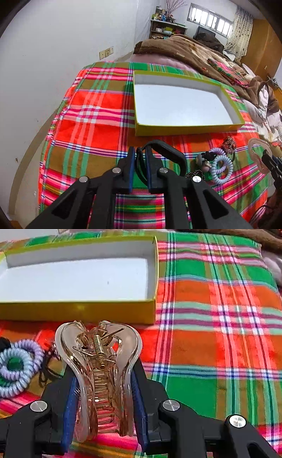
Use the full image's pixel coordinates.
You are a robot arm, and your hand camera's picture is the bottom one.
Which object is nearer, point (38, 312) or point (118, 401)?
point (118, 401)

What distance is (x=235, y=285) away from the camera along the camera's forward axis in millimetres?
265

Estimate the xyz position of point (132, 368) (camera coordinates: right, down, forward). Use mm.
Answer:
(-4, 12, 109)

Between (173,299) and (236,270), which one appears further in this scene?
(236,270)

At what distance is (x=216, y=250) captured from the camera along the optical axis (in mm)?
324

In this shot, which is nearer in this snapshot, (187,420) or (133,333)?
(187,420)

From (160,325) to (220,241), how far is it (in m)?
0.231

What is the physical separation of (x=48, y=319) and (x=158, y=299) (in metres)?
0.132

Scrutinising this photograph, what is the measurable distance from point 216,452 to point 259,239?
0.484 meters

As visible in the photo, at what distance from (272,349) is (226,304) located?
3.05 inches

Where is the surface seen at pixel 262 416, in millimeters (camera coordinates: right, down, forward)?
(102, 63, 158)

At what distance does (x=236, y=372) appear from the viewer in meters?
0.186

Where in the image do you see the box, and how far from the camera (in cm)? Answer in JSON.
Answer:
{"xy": [61, 312], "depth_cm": 23.1}

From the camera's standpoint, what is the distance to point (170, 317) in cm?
23.7

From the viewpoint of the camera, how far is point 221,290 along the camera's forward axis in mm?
260

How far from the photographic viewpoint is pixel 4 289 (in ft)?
0.974

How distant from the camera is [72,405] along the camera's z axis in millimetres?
83

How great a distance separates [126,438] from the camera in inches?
6.26
